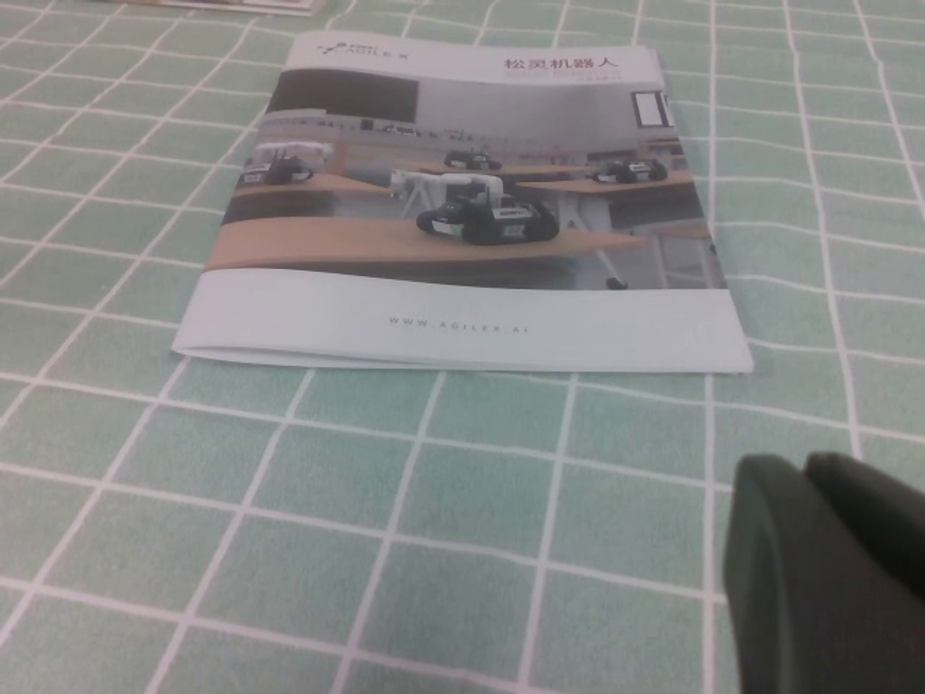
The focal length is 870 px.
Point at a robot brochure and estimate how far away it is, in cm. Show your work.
Pixel: (448, 206)
Edges: (230, 197), (701, 207)
Size in the image = sqrt((701 - 230)^2 + (207 - 197)^2) = 471 px
True size: about 21.0 cm
Distance from the camera = focal length * true size / size in the image = 870 * 21.0 / 471 = 38.8 cm
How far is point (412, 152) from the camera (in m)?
0.427
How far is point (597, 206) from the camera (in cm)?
39.4
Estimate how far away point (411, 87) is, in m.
0.480
